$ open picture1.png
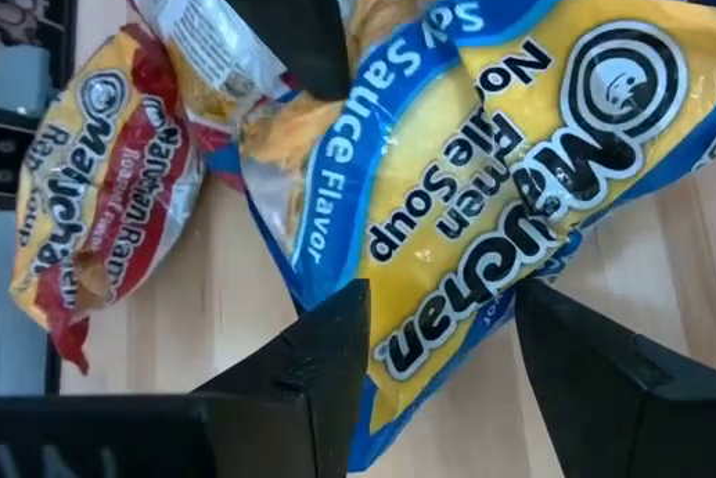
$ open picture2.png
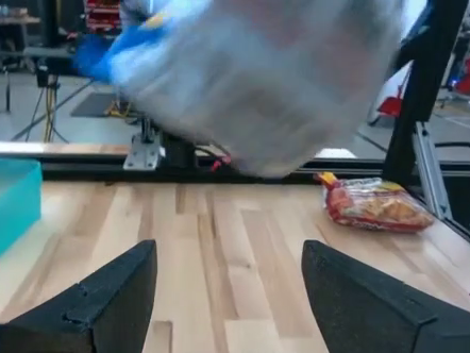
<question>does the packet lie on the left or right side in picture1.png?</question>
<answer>Left.</answer>
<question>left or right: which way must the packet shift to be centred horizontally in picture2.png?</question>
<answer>Left.</answer>
